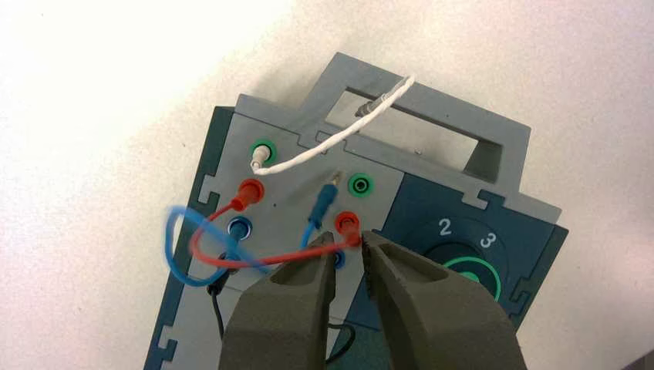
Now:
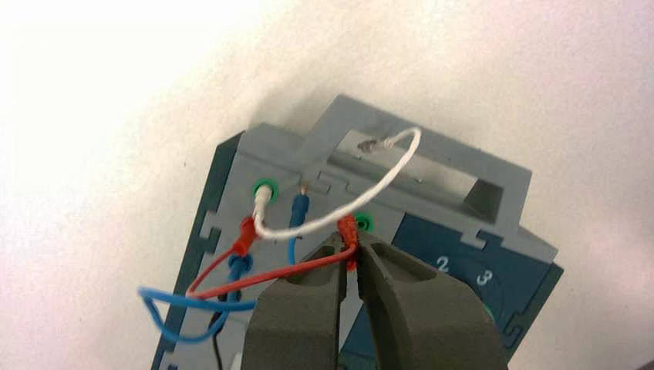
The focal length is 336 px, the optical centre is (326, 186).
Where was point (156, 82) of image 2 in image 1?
[155, 61]
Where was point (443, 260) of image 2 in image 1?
[445, 222]
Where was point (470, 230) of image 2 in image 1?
[472, 189]
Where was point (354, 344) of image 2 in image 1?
[357, 314]
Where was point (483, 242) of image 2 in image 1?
[485, 202]
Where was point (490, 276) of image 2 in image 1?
[493, 238]
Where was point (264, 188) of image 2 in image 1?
[263, 147]
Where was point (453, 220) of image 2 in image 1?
[454, 179]
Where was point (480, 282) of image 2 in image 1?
[484, 245]
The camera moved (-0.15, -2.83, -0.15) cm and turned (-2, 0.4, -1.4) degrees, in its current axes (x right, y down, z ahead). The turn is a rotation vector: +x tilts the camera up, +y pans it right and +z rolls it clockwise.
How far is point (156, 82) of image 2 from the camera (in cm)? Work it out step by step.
Same point in image 1: (155, 61)
Lens distortion: small
Corrected for the turn = (155, 61) rotated by (2, -0.4, 1.4) degrees = (153, 43)
Disparity in y = 43 - 82 = -39 px
Pixels from centre = 43 - 186 = -143 px
Depth = (focal length * move down - pixels from centre * move ahead) / disparity = (336 * (-2.83) - (-143) * (-0.15)) / (-39) = (-950.88 - 21.45) / (-39) = -972.33 / (-39) = 24.9 cm
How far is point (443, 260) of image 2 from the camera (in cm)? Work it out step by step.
Same point in image 1: (445, 222)
Lens distortion: small
Corrected for the turn = (445, 222) rotated by (2, -0.4, 1.4) degrees = (441, 213)
Disparity in y = 213 - 260 = -47 px
Pixels from centre = 213 - 186 = 27 px
Depth = (focal length * move down - pixels from centre * move ahead) / disparity = (336 * (-2.83) - 27 * (-0.15)) / (-47) = (-950.88 - (-4.05)) / (-47) = -946.83 / (-47) = 20.1 cm
